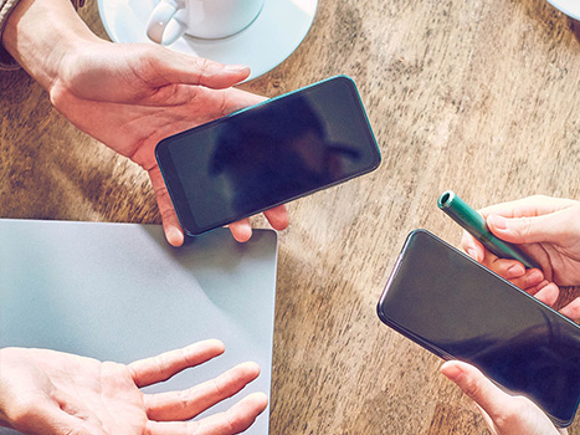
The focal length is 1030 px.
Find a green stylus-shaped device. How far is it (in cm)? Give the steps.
Location: (481, 229)
Endpoints: (439, 196), (539, 269)
Span in pixels = sqrt((539 - 439)^2 + (269 - 196)^2) = 124 px
True span ≈ 8.3 cm
Distance = focal length * true span / span in pixels = 1030 * 8.3 / 124 = 68.9 cm
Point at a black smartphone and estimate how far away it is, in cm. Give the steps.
Location: (267, 154)
Endpoints: (168, 189), (367, 117)
Span in pixels = sqrt((367 - 168)^2 + (189 - 117)^2) = 212 px
True span ≈ 14.3 cm
Distance = focal length * true span / span in pixels = 1030 * 14.3 / 212 = 69.5 cm
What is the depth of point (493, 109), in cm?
74.7
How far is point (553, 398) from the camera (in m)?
0.697
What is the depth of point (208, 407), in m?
0.672
